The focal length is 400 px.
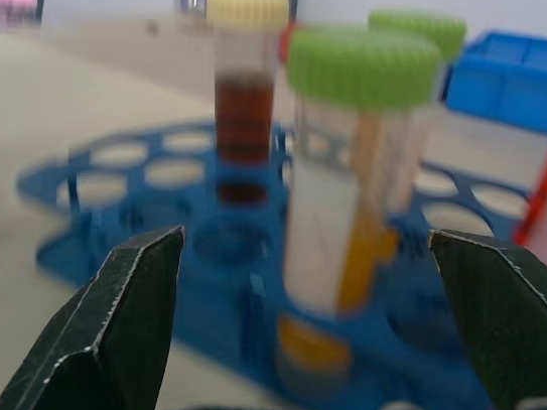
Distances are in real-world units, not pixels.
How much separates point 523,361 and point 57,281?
0.18 meters

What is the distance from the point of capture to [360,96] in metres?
0.09

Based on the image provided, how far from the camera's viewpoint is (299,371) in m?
0.14

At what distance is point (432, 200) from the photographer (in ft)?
0.61

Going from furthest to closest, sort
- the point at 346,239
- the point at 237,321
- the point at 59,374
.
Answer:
the point at 237,321 > the point at 346,239 > the point at 59,374

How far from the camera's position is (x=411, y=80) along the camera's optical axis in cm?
8.8

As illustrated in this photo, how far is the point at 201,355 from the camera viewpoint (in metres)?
0.15

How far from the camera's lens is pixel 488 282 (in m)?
0.08

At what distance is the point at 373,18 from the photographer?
14.2 centimetres

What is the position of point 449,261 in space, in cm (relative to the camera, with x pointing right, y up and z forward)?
(4.1, -1.3, 9.2)

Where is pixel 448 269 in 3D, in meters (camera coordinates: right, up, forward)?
(0.041, -0.015, 0.092)

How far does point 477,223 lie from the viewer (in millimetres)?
203

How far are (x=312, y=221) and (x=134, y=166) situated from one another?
0.12m

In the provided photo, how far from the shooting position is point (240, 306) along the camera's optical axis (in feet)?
0.44

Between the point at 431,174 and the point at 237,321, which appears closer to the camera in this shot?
the point at 237,321

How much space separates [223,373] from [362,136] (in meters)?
0.10

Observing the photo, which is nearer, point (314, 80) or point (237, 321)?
point (314, 80)

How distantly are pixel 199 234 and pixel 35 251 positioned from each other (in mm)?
96

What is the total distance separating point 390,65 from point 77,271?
158mm

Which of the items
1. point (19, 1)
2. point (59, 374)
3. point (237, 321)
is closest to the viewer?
point (59, 374)

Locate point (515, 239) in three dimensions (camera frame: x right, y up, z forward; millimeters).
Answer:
(92, -13, 150)

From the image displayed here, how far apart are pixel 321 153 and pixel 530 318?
56 millimetres
